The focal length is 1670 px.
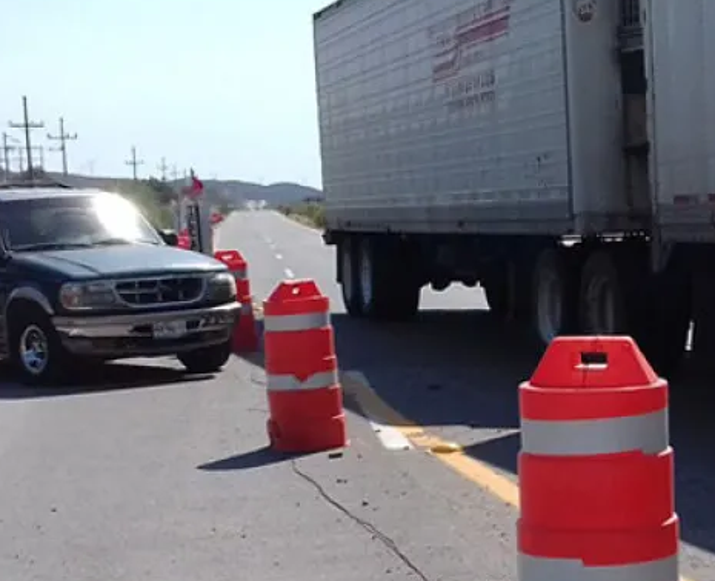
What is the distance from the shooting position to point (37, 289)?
15356 mm

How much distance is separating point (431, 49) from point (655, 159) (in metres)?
6.44

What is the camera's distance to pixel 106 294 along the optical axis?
15.1m

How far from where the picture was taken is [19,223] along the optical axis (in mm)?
16455

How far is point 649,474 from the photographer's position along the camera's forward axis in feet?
15.6

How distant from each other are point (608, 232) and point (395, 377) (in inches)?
96.2

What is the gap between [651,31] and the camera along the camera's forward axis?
12.7m

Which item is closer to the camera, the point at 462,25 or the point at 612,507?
the point at 612,507

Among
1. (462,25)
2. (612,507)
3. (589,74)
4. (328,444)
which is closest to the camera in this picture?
(612,507)

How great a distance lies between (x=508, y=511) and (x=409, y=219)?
11.8m

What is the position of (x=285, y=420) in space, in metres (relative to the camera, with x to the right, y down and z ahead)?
(-0.46, 0.83, 10.70)

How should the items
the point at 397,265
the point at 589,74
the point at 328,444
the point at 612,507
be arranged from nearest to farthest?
the point at 612,507, the point at 328,444, the point at 589,74, the point at 397,265

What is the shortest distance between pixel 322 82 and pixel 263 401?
40.5ft

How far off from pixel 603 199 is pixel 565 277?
4.43ft

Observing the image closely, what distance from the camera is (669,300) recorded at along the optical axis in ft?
44.7

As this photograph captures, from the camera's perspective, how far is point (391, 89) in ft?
68.3

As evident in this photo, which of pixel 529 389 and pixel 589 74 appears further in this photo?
pixel 589 74

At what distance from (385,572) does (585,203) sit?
736 centimetres

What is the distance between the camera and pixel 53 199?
16.9 metres

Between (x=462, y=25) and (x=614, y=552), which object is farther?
(x=462, y=25)

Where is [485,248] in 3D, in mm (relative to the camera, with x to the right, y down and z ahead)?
(1391, -461, 18159)

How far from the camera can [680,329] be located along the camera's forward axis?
1373 cm

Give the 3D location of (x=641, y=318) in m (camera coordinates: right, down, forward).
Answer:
(2.36, 0.24, 13.74)
